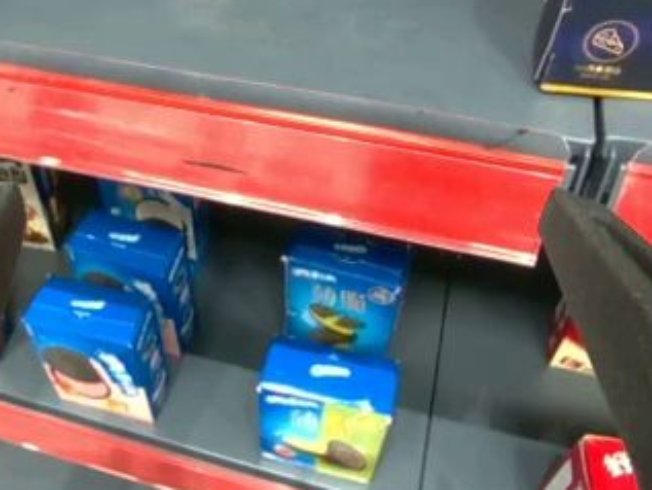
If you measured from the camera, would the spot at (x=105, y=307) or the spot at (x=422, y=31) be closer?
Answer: spot at (x=422, y=31)
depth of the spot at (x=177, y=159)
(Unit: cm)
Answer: 25.9
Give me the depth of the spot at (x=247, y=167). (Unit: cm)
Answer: 25.4
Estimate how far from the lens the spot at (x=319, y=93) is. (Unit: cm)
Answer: 24.6
